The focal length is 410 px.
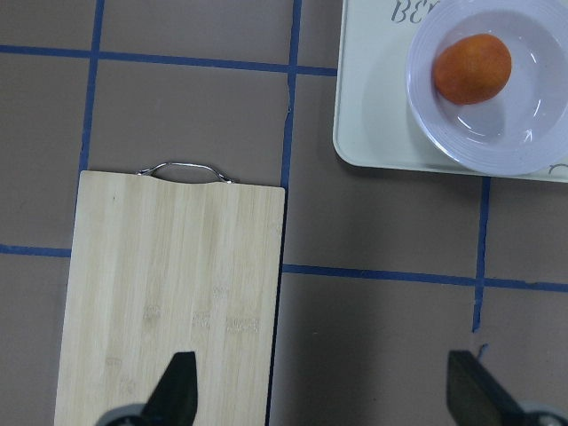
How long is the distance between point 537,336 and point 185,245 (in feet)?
1.397

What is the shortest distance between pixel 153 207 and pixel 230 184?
91 mm

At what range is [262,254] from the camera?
1.547 feet

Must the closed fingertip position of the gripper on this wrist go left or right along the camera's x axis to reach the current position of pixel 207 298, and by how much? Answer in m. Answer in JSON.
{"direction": "left", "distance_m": 0.104}

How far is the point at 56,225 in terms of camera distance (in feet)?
1.585

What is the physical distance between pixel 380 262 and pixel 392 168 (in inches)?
4.45

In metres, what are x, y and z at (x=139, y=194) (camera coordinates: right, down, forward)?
(-0.170, -0.020, 0.471)

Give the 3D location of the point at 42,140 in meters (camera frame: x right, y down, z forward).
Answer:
(-0.292, -0.085, 0.487)

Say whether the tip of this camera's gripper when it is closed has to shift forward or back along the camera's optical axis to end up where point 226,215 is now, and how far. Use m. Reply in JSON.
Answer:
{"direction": "forward", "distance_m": 0.311}

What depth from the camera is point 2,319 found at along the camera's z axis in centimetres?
47.9

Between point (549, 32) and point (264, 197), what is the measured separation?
397 mm

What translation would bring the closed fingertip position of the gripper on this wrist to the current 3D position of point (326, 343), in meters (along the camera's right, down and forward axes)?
(0.033, 0.095, 0.321)

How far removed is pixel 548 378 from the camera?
48.0 centimetres

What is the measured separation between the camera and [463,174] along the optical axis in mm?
493

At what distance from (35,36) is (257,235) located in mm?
360

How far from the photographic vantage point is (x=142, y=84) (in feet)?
1.610

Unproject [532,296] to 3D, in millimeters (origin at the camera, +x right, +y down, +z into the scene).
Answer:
(290, 100, 485)

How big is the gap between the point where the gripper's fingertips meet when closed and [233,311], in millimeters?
321

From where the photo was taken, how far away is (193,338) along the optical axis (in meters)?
0.466

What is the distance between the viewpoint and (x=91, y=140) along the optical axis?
487 mm

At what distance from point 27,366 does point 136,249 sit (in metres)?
0.190

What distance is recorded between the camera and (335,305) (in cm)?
48.3
